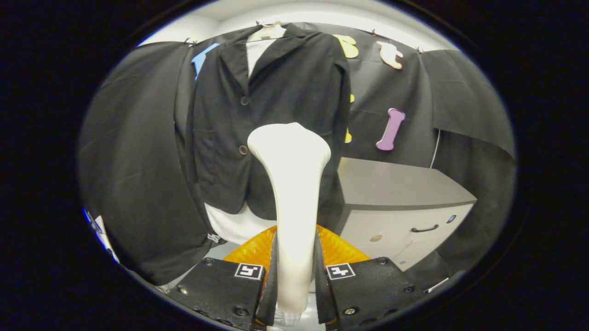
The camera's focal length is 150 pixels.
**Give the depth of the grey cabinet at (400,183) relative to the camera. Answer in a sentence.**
The estimated depth of the grey cabinet at (400,183) from the camera is 338 millimetres.

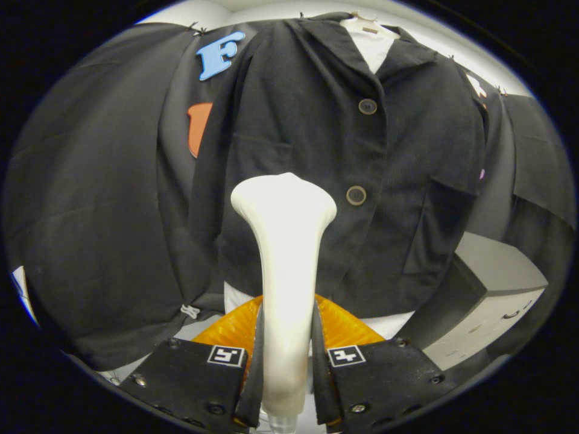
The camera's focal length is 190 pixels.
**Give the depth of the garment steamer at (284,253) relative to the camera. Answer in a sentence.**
The estimated depth of the garment steamer at (284,253) from the camera is 126 millimetres.

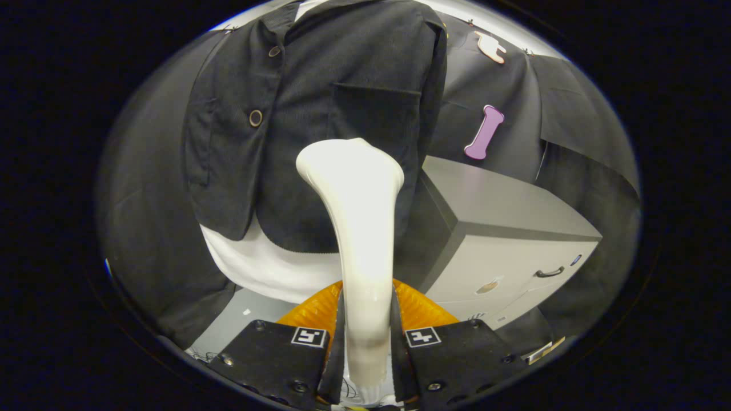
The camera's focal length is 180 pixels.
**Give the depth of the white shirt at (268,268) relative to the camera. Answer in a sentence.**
The estimated depth of the white shirt at (268,268) from the camera is 252 millimetres.

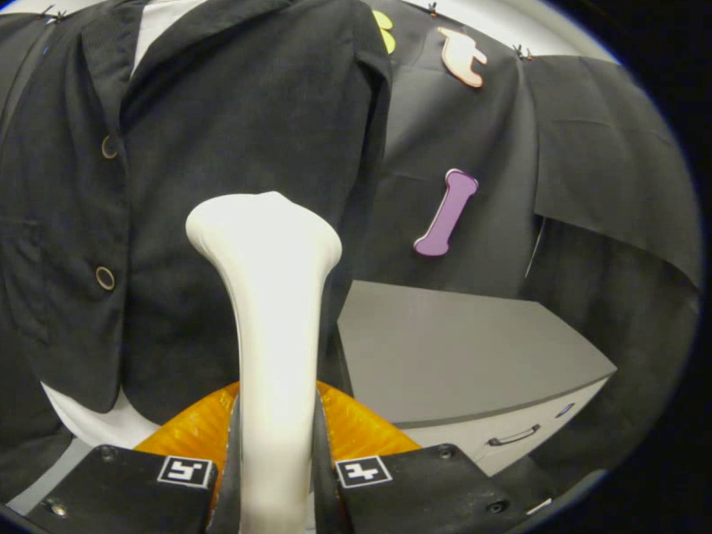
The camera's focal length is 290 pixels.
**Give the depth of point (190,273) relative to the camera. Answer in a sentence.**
The estimated depth of point (190,273) from the camera is 194 millimetres.

